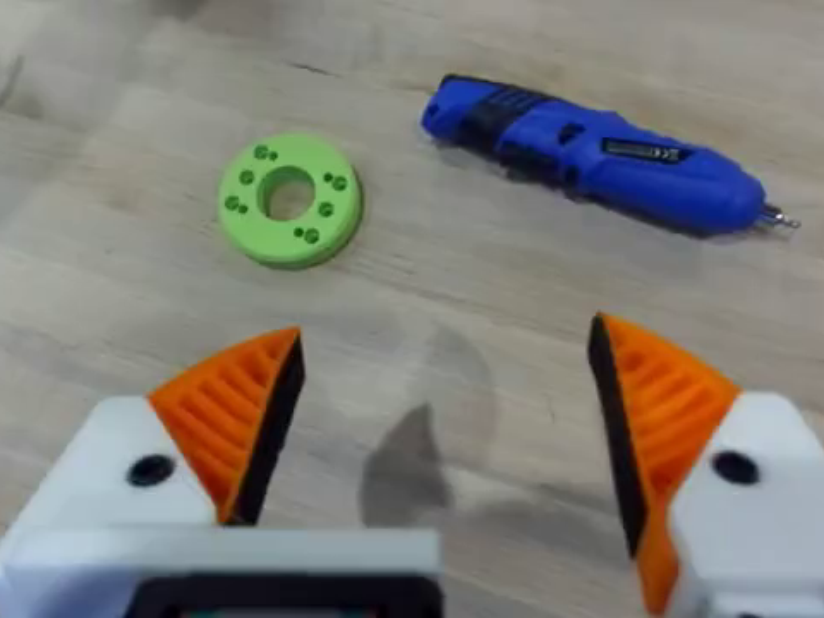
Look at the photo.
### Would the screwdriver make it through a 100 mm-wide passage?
Yes

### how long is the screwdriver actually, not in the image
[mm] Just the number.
240

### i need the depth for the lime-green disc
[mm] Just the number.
416

